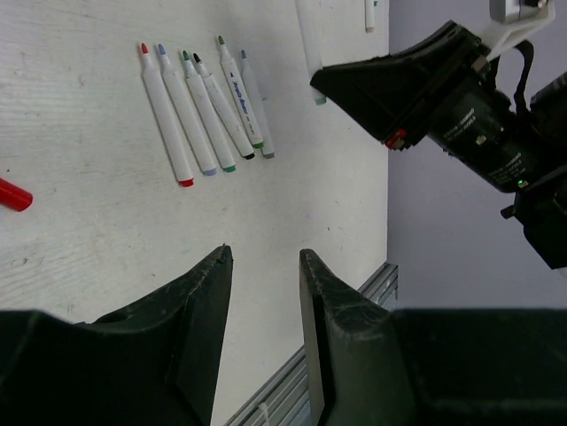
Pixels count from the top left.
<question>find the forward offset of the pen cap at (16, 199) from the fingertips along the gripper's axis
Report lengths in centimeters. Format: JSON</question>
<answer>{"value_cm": 4.8}</answer>
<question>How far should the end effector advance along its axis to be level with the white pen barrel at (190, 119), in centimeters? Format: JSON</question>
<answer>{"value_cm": 16.3}</answer>
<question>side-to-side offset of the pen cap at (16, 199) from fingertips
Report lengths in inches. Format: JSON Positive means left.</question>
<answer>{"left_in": 5.6}</answer>
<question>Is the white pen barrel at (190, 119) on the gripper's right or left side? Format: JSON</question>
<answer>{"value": "left"}</answer>
